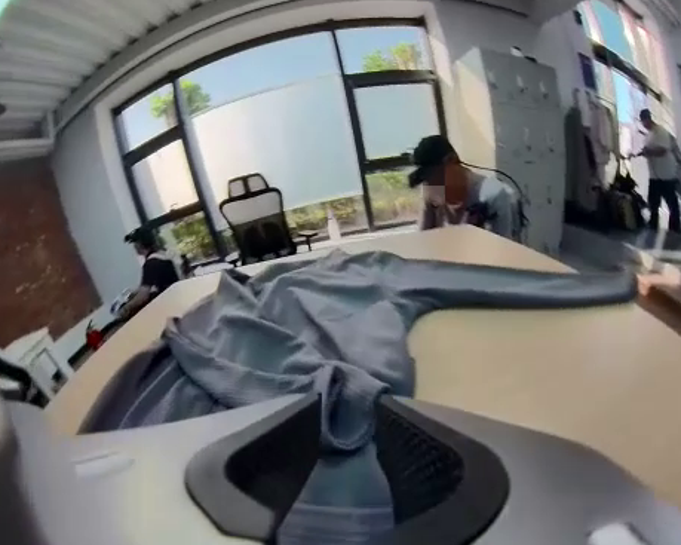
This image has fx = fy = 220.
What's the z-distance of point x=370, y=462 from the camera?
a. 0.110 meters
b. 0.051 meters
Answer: a. 0.110 meters
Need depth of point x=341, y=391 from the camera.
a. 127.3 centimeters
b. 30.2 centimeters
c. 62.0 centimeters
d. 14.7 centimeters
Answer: d. 14.7 centimeters
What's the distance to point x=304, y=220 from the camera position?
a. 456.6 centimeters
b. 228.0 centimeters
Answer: b. 228.0 centimeters
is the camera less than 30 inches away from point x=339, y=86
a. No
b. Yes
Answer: a. No
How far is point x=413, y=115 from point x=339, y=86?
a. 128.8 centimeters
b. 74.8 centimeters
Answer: b. 74.8 centimeters
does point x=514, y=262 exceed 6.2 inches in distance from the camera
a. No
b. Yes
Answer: b. Yes
